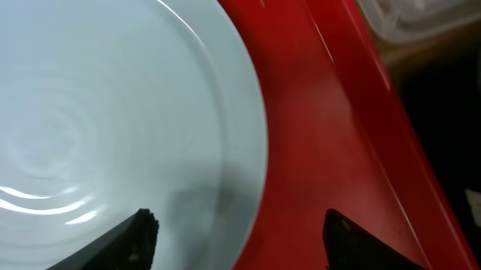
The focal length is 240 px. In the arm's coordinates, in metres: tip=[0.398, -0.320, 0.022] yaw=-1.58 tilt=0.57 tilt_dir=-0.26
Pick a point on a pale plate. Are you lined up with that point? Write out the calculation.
Pale plate: at (132, 117)
Spot straight below the gripper: (231, 209)
Error right in the picture ≈ -0.048 m
Error up in the picture ≈ 0.044 m
Picture right, in the arm's axes = (cos(yaw), sin(yaw)) = (cos(-1.58), sin(-1.58)) = (-0.009, -1.000)
Picture up, in the arm's axes = (-sin(yaw), cos(yaw)) = (1.000, -0.009)
Move = error right × picture right + error up × picture up = -0.048 × (-0.009, -1.000) + 0.044 × (1.000, -0.009) = (0.044, 0.048) m
Target = tip + move = (0.398, -0.320) + (0.044, 0.048) = (0.442, -0.272) m
Length of the move = √(0.044² + 0.048²) = 0.065 m
Lined up (within 0.02 m)? 0.065 ≥ 0.02, so no
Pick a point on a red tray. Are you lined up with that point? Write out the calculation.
Red tray: at (344, 147)
Spot straight below the gripper: (231, 209)
Error right in the picture ≈ 0.063 m
Error up in the picture ≈ 0.032 m
Picture right, in the arm's axes = (cos(yaw), sin(yaw)) = (cos(-1.58), sin(-1.58)) = (-0.009, -1.000)
Picture up, in the arm's axes = (-sin(yaw), cos(yaw)) = (1.000, -0.009)
Move = error right × picture right + error up × picture up = 0.063 × (-0.009, -1.000) + 0.032 × (1.000, -0.009) = (0.031, -0.063) m
Target = tip + move = (0.398, -0.320) + (0.031, -0.063) = (0.429, -0.383) m
Length of the move = √(0.031² + (-0.063)²) = 0.070 m
Lined up (within 0.02 m)? 0.070 ≥ 0.02, so no
